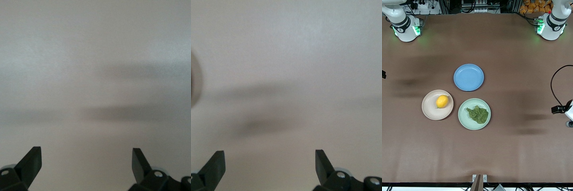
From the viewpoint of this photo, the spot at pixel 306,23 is 32.8 centimetres away.
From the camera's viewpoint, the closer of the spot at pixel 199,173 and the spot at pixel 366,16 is the spot at pixel 199,173.
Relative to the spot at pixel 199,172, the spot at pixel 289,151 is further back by 28.5 centimetres.
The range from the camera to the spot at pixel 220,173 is 13.5 centimetres.
